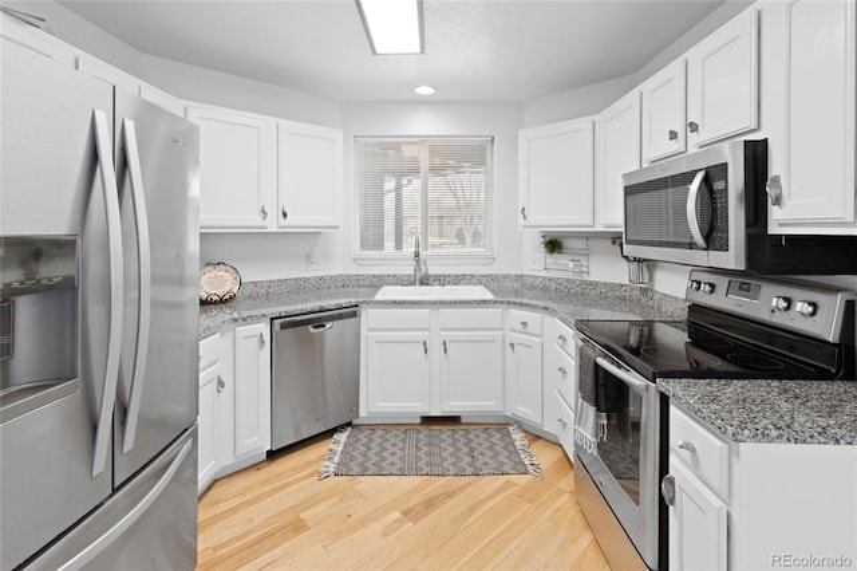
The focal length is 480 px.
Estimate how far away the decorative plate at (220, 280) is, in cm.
295.3
